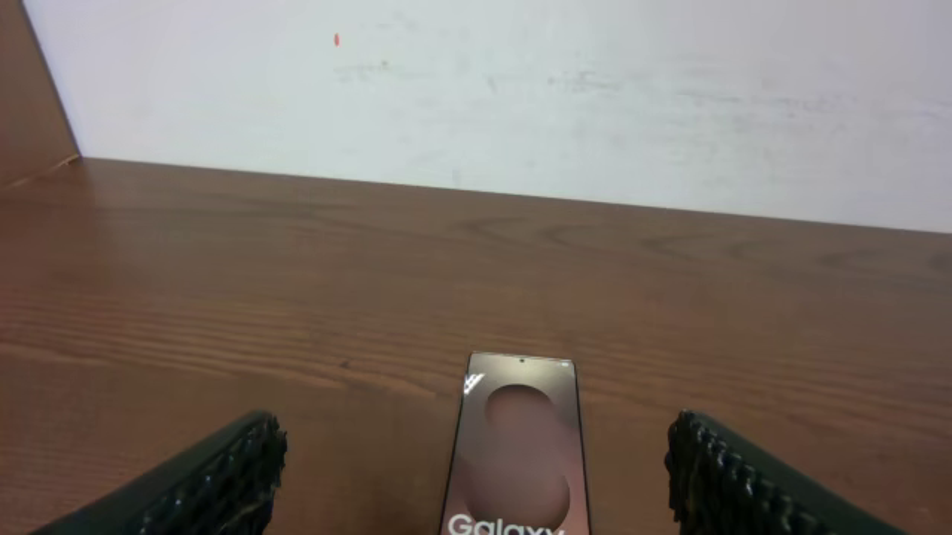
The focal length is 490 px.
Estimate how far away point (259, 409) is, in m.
0.301
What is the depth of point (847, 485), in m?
0.283
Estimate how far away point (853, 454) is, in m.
0.302
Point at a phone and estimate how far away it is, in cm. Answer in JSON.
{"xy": [516, 492], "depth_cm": 25.6}
